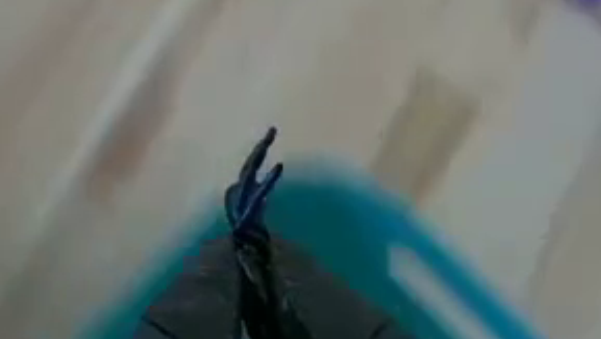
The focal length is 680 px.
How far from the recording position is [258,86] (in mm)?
264

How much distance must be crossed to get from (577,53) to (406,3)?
3.45 inches

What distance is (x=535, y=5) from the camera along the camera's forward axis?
324mm

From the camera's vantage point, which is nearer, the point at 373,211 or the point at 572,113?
the point at 373,211

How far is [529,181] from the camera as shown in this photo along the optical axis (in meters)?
0.307

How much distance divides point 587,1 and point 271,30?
0.525 feet

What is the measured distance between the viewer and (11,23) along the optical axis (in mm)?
229

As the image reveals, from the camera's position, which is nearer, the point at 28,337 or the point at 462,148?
the point at 28,337

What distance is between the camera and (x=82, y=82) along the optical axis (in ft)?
0.774

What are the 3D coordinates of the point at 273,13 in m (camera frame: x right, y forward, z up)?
(-0.012, 0.271, 0.063)

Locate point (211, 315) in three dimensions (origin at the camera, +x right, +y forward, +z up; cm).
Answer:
(-1.0, 7.6, -1.6)

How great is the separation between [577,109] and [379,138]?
10.1 cm

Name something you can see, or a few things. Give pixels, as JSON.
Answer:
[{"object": "tiny black spider-like decoration", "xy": [246, 206]}]

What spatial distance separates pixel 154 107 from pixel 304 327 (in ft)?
0.603

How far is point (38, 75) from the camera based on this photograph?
230 millimetres

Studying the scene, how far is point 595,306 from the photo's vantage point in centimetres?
30.9

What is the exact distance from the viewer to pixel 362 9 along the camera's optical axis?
0.945 ft

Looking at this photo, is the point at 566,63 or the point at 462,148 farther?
the point at 566,63
